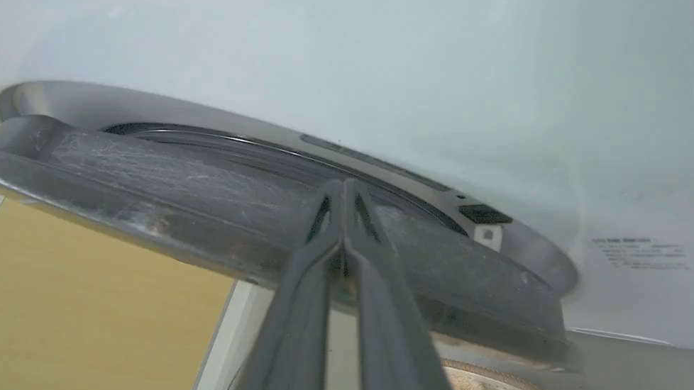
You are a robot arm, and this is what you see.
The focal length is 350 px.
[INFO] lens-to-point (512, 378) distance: 45.7 centimetres.
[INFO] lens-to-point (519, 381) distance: 45.1 centimetres.
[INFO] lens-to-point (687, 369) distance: 45.2 centimetres.
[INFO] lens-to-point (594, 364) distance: 51.9 centimetres.
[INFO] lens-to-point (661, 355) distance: 47.4 centimetres.
